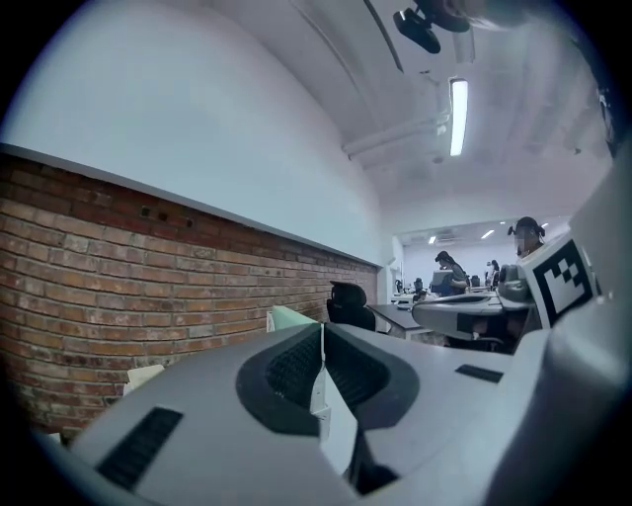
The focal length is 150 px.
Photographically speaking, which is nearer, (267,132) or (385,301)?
(267,132)

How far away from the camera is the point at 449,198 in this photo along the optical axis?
91.63 inches

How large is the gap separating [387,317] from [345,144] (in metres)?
2.156

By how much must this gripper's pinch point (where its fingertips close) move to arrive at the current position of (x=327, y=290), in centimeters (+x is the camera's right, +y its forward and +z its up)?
(7.1, 124.8, -32.6)

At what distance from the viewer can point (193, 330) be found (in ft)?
1.563

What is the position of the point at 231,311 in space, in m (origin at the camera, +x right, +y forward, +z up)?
(-0.427, 0.640, -0.306)

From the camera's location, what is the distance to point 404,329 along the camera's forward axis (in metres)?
1.094

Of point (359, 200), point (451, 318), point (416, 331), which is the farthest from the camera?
point (359, 200)

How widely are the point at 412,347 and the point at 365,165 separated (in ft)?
9.466

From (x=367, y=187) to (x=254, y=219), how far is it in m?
2.398

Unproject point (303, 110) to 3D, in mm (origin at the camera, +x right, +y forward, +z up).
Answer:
(-143, 1096, 1305)

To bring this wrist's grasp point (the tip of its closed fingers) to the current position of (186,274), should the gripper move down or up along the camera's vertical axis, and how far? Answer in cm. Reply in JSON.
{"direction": "down", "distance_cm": 5.1}

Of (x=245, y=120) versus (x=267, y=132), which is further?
(x=267, y=132)

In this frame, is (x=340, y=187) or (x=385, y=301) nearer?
(x=340, y=187)

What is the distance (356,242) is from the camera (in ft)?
5.674

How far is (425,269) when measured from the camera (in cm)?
450.7

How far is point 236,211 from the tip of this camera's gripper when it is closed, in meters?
0.636

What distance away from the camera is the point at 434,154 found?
176.5 cm

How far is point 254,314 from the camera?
2.424 feet

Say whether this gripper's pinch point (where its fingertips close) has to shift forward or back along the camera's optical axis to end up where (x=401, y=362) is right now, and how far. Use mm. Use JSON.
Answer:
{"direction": "back", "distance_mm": 57}

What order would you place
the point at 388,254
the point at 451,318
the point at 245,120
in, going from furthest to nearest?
the point at 388,254 → the point at 245,120 → the point at 451,318

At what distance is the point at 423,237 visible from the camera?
464.3cm

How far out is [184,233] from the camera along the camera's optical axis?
19.91 inches

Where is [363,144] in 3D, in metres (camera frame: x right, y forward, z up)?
(0.574, 1.640, 1.337)

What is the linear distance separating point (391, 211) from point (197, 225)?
327.1 centimetres

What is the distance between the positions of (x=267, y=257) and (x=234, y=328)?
0.428m

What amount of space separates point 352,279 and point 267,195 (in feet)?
4.839
